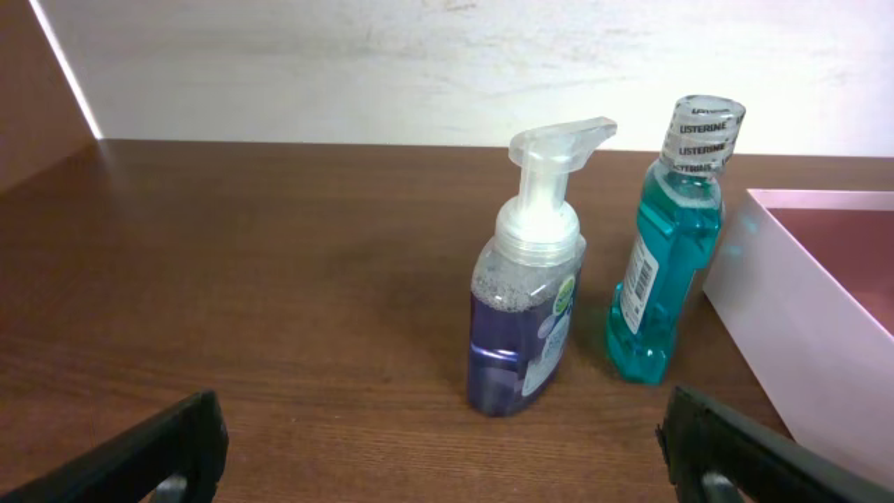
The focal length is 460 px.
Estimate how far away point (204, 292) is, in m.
0.37
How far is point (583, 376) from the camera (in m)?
0.30
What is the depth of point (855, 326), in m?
0.22
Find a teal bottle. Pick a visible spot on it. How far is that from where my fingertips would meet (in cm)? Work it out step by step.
Where the fingertips would meet: pixel (445, 413), depth: about 9.5 cm
Teal bottle: pixel (680, 203), depth: about 23.3 cm
Ahead = object depth - fingertip depth = 23.3 - 9.5 = 13.8 cm
Right of the fingertips: about 12.0 cm
Down from the fingertips: about -5.9 cm
Total distance = sqrt(ahead^2 + right^2 + down^2) = sqrt(13.8^2 + 12.0^2 + (-5.9)^2) = 19.2 cm
